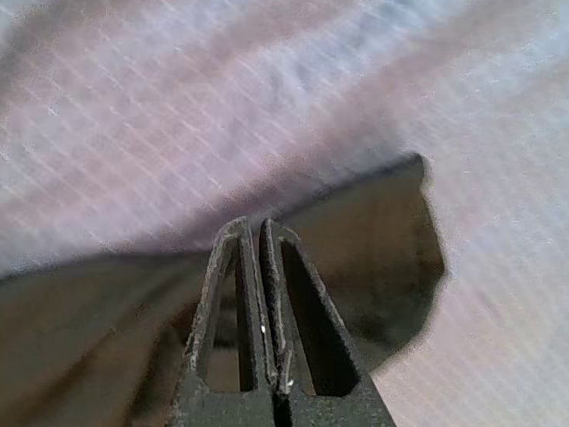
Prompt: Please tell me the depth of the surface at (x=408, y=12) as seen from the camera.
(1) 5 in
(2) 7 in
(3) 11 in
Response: 2

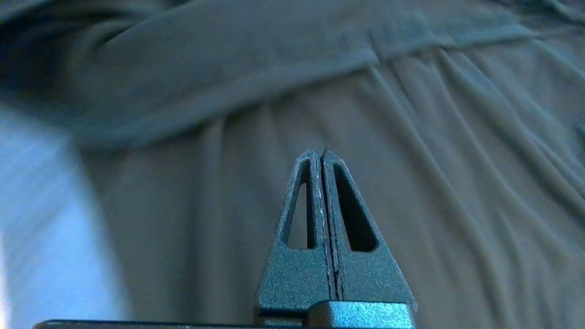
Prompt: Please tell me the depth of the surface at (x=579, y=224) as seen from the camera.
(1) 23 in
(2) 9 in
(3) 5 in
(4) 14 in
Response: 2

